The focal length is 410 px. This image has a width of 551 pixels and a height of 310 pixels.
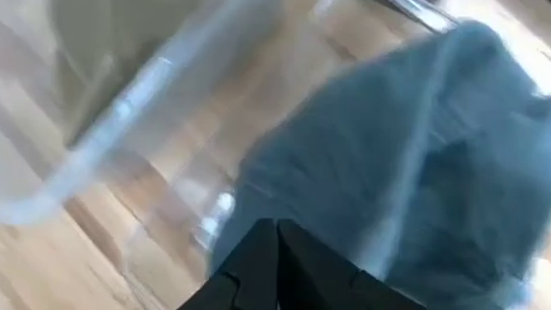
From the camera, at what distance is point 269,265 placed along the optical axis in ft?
0.25

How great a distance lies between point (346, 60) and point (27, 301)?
0.35 meters

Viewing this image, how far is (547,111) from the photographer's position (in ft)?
0.61

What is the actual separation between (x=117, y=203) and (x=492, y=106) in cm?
29.3

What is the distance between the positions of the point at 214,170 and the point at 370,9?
0.18m

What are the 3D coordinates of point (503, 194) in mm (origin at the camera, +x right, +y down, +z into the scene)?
(97, 17, 182)

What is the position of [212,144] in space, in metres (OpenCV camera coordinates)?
(-0.054, -0.008, 0.347)

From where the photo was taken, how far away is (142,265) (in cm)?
34.8

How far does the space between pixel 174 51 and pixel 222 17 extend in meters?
0.03

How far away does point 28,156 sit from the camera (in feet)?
1.18

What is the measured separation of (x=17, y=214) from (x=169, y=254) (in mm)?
160

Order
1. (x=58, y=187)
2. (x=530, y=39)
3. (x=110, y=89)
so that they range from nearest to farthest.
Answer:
(x=58, y=187) → (x=110, y=89) → (x=530, y=39)

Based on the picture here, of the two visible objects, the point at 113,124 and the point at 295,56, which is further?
the point at 295,56

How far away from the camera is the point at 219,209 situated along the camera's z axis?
34.5 cm

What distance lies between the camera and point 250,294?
0.210ft

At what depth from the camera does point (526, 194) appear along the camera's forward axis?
0.18 m

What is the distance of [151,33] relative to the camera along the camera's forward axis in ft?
0.65

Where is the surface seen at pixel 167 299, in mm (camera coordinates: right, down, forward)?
(-93, 125, 345)

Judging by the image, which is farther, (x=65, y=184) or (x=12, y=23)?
(x=12, y=23)

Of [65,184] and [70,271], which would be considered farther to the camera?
[70,271]

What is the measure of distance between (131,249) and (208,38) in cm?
22.1

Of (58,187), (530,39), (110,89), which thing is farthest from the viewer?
(530,39)

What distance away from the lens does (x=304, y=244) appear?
0.09 metres
